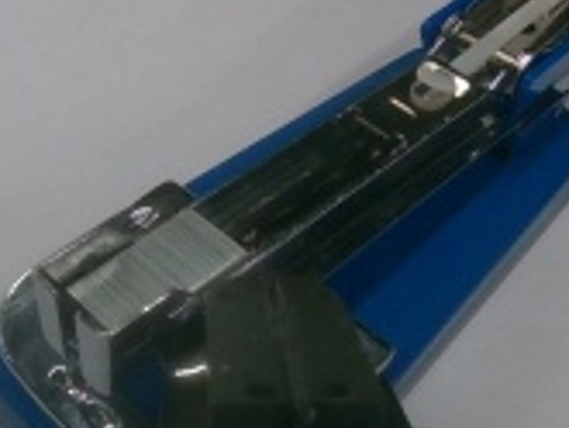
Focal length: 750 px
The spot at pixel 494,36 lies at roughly 15.6cm from the camera.
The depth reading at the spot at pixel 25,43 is 19.1cm.
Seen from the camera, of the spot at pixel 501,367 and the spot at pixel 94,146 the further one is the spot at pixel 94,146.
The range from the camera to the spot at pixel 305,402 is 7.3cm.
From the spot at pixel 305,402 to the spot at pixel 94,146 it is 11.0cm.
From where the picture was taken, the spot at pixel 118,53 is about 19.2cm away.
